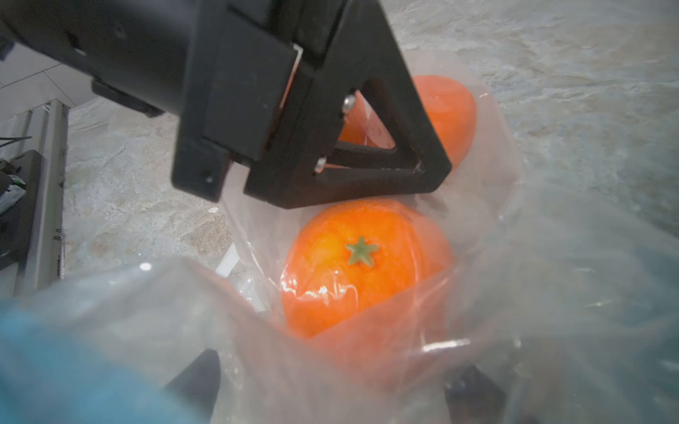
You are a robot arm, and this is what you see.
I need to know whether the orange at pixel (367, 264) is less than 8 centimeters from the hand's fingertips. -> yes
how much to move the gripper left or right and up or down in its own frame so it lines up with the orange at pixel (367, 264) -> right 1.5 centimeters and up 3.0 centimeters
